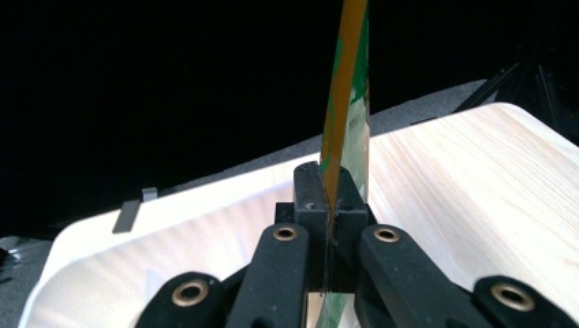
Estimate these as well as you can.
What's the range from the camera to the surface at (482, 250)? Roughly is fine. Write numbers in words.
Twenty-seven centimetres
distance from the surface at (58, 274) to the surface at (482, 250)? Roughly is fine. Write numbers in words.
Thirty-four centimetres
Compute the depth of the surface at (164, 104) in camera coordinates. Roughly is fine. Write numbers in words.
Eighty-four centimetres
